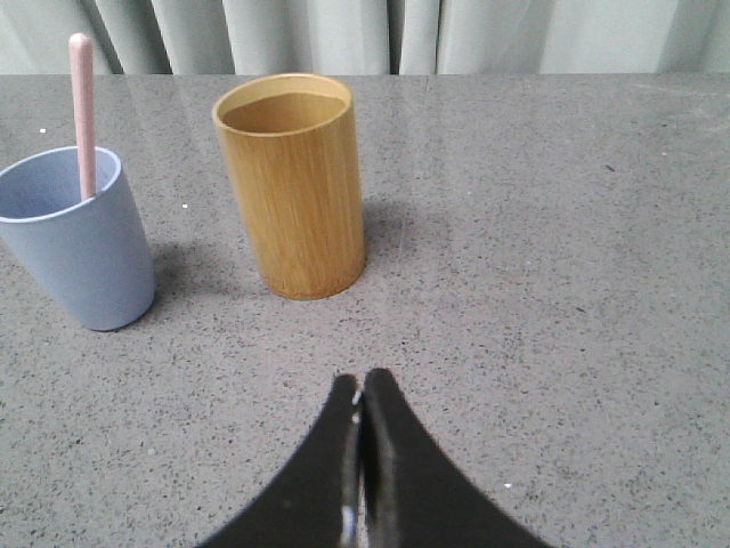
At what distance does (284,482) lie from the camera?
7.5cm

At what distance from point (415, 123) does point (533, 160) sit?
0.125 meters

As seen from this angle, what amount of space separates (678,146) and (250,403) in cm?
42.5

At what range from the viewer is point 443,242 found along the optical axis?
0.423 meters

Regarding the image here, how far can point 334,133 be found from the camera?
312 millimetres

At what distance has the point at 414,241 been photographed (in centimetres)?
42.5

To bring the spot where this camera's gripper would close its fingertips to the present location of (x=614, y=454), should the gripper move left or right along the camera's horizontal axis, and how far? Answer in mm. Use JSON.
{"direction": "right", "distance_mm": 126}

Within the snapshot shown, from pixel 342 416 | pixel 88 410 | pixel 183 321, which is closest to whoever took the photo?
pixel 342 416

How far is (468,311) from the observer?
1.210 feet

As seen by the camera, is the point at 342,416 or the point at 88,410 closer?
the point at 342,416

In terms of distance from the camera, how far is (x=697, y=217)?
1.392 feet

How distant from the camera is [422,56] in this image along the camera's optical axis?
63.4 centimetres

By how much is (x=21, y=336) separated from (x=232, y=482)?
0.633 feet

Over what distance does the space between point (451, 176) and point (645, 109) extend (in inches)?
8.70

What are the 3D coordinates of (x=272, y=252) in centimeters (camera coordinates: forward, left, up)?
(35.8, 5.7, 0.5)

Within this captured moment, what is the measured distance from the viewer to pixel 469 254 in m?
0.411

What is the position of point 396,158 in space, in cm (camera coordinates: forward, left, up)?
(51.6, -3.2, 9.4)

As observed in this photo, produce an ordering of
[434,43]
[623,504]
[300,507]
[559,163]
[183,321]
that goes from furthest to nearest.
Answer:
[434,43], [559,163], [183,321], [623,504], [300,507]

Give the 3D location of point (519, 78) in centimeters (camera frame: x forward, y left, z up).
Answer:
(62.0, -17.3, 20.0)

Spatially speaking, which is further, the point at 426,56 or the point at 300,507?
the point at 426,56

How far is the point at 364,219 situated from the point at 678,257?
22.7 centimetres

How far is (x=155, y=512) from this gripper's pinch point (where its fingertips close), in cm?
21.9

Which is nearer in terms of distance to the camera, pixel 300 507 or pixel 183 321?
pixel 300 507

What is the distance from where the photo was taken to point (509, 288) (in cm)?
38.3

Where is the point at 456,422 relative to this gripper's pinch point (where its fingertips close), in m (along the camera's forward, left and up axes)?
(0.192, -0.049, -0.057)

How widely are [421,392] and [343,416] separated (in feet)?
0.788

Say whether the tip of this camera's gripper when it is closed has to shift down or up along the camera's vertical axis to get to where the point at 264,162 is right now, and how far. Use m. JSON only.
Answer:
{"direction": "up", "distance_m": 0.086}
